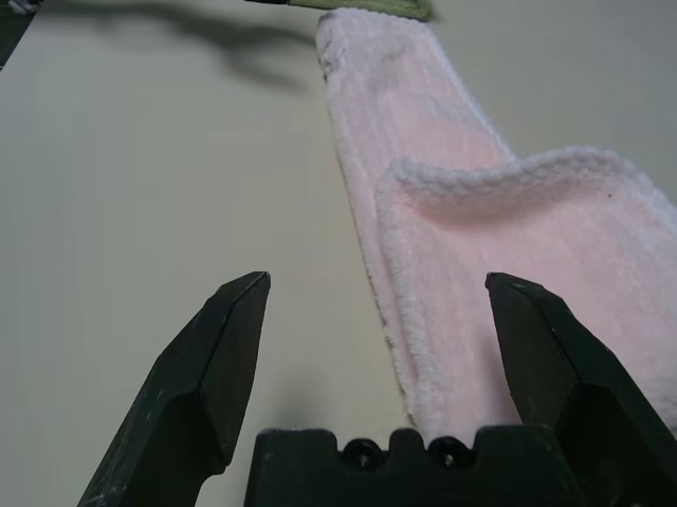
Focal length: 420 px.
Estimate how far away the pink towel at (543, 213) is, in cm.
18.0
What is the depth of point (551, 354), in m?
0.086
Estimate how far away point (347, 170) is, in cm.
24.2
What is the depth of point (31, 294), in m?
0.163
